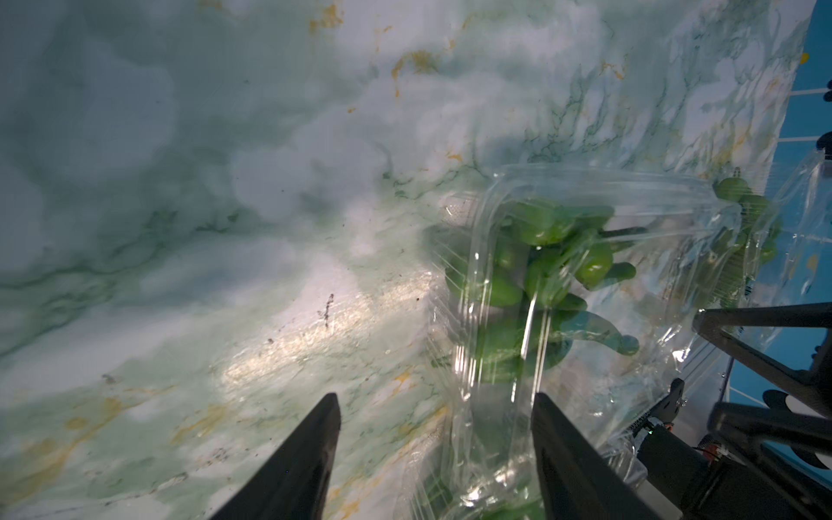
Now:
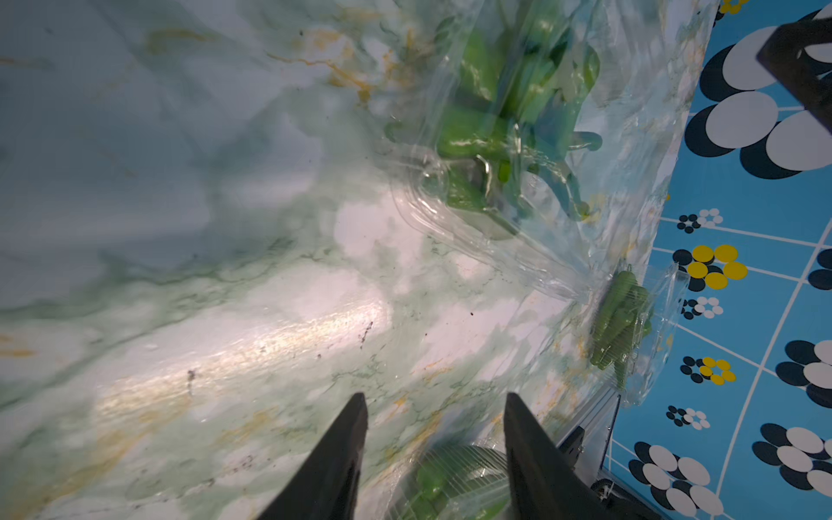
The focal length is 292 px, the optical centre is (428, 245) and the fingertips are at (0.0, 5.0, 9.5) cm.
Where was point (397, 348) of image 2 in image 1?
[379, 320]
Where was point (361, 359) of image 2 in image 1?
[330, 337]
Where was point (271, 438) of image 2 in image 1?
[241, 430]
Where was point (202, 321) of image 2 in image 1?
[94, 321]
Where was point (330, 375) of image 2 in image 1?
[294, 359]
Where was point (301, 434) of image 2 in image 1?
[278, 422]
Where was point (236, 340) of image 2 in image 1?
[150, 336]
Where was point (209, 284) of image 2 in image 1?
[84, 280]
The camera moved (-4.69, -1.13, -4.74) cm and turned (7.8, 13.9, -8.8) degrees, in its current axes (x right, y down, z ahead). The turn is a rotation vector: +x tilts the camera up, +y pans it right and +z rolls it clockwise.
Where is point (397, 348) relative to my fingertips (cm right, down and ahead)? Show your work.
Match in image 1: (379, 320)
Lens distortion: small
With the camera's turn undone = (379, 320) rotated by (-7.8, -13.9, 8.8) degrees = (281, 357)
Parallax in x = 281 - 397 = -116 px
Pixels from centre = 281 - 428 = -147 px
Depth = (focal length · move right - pixels from centre · move ahead) / parallax = (292 · (-4.69) - (-147) · (-4.74)) / (-116) = (-1369.48 - 696.78) / (-116) = -2066.26 / (-116) = 17.8 cm
Right of the camera ≈ -1.9 cm
Down from the camera ≈ 5.9 cm
Offset = (right, down, depth) - fingertips = (-1.9, 5.9, 17.8) - (0.0, 5.0, 9.5) = (-1.9, 0.9, 8.3) cm
Is that point where the fingertips would close? no
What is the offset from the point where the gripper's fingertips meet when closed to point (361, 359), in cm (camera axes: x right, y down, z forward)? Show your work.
Match in image 1: (330, 337)
Lens distortion: small
With the camera's turn undone = (330, 337) rotated by (-7.8, -13.9, 8.8) degrees = (214, 373)
Parallax in x = 214 - 361 = -147 px
Pixels from centre = 214 - 428 = -214 px
Depth = (focal length · move right - pixels from centre · move ahead) / parallax = (292 · (-4.69) - (-214) · (-4.74)) / (-147) = (-1369.48 - 1014.36) / (-147) = -2383.84 / (-147) = 16.2 cm
Right of the camera ≈ -3.7 cm
Down from the camera ≈ 5.9 cm
Offset = (right, down, depth) - fingertips = (-3.7, 5.9, 16.2) - (0.0, 5.0, 9.5) = (-3.7, 0.9, 6.7) cm
Is that point where the fingertips would close? no
